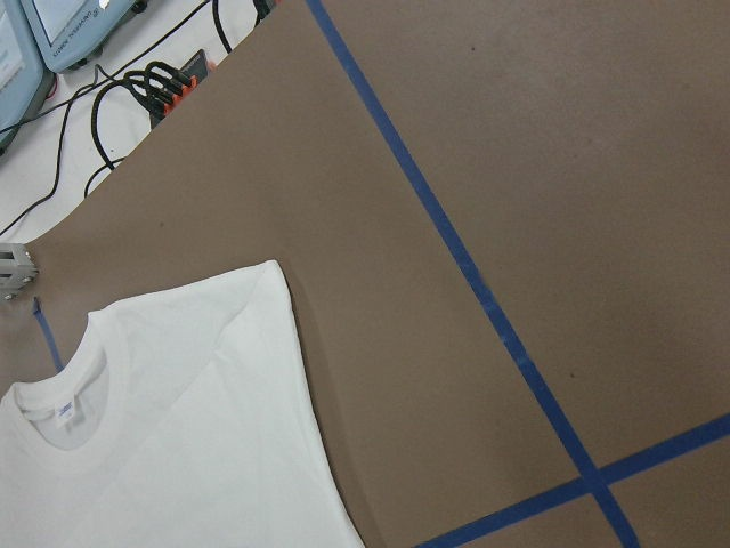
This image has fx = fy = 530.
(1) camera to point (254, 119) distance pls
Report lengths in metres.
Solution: It's about 0.423 metres away.
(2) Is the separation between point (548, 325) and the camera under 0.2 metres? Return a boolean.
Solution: false
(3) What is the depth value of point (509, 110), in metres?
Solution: The depth is 0.334 metres.
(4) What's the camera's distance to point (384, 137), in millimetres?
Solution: Estimated at 372 millimetres.
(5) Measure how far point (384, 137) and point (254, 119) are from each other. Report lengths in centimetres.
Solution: Close to 11.8 centimetres.
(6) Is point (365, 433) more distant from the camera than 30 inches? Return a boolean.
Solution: false
